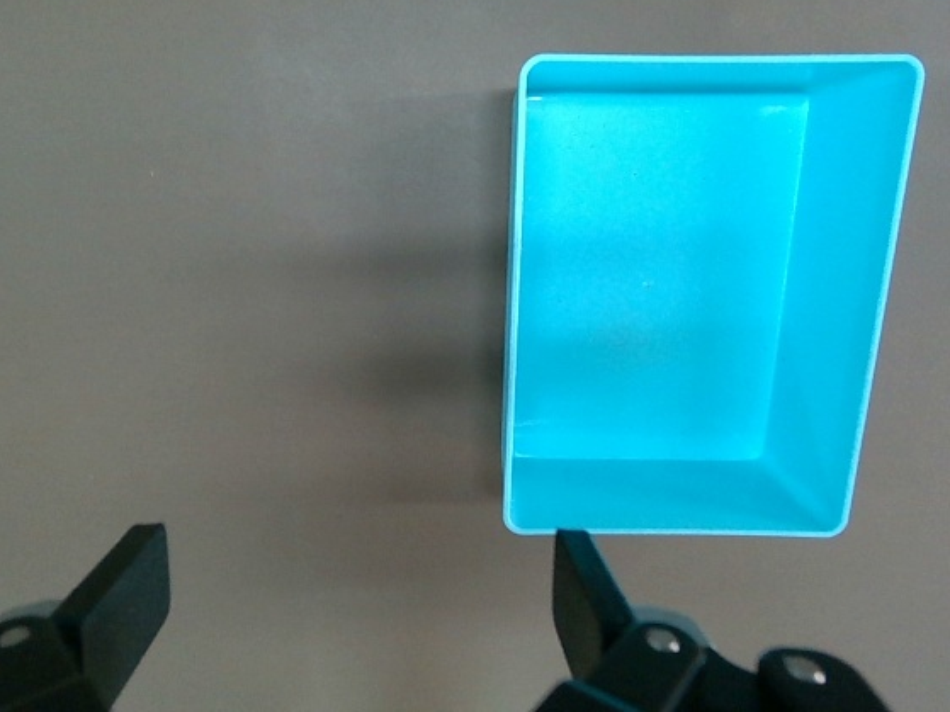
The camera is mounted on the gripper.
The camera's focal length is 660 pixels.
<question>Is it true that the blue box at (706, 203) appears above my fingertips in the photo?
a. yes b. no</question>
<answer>a</answer>
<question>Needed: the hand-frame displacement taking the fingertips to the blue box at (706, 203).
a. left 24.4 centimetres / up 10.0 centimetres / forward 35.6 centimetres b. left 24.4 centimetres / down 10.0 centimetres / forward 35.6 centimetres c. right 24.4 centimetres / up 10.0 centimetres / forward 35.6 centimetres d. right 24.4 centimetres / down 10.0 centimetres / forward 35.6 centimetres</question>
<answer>c</answer>
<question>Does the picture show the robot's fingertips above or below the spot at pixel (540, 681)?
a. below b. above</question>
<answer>b</answer>
